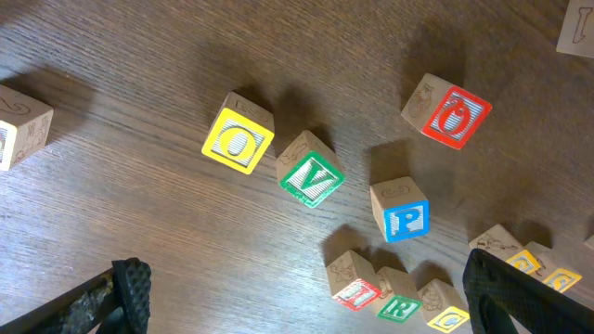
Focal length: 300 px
Operator: If the image were rotated 90 degrees clockwise, would the pale block @ column 25, row 114 be below or above the blue-faced cube @ column 399, row 199?
Robot: Above
Operator: If the pale block @ column 25, row 114 is tapped gently on its left side as the camera sees it, so it shifts a bit, are the blue-faced cube @ column 399, row 199 and the pale block @ column 25, row 114 closer together or further apart afterwards?
Robot: Closer together
